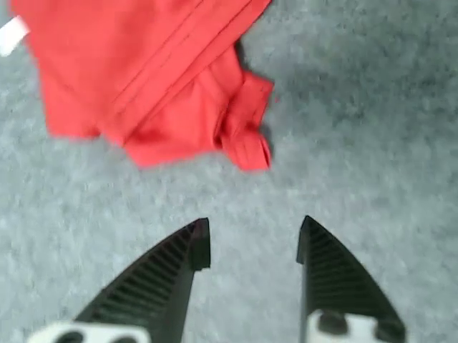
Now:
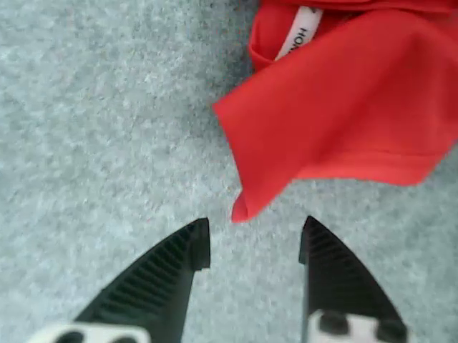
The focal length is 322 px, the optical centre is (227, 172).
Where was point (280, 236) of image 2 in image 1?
[351, 204]
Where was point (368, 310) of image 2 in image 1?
on the gripper
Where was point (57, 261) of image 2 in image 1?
[149, 193]
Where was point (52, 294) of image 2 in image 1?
[136, 224]
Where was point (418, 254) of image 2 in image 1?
out of view
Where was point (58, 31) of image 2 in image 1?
out of view
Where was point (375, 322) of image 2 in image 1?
on the gripper
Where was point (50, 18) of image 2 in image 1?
out of view
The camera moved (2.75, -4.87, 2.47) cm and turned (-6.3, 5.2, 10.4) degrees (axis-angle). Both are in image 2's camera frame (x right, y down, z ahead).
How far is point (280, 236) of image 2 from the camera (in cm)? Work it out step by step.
Match in image 1: (351, 204)
Lens distortion: small
Corrected for the turn = (351, 204) rotated by (6.3, -5.2, -10.4) degrees = (319, 149)
Shift in y = 149 - 236 = -87 px
Pixels from centre = 149 - 172 = -23 px
Depth = (focal length * move down - pixels from centre * move ahead) / shift = (322 * (-4.87) - (-23) * 2.47) / (-87) = (-1568.14 - (-56.81)) / (-87) = -1511.33 / (-87) = 17.4 cm
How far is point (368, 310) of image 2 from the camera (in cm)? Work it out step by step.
Match in image 1: it moves with the camera, so can't triangulate
Depth by eye: about 8.1 cm
